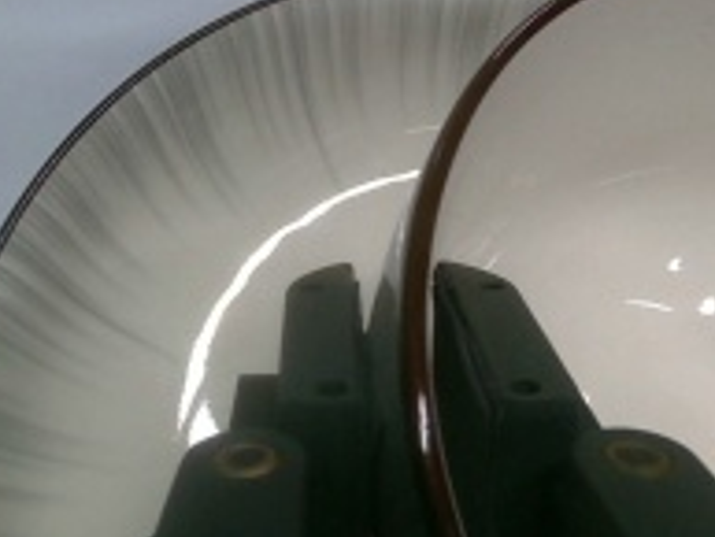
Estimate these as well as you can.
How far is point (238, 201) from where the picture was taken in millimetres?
139 millimetres

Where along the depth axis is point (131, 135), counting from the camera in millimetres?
122 millimetres

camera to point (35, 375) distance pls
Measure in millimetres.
108 millimetres

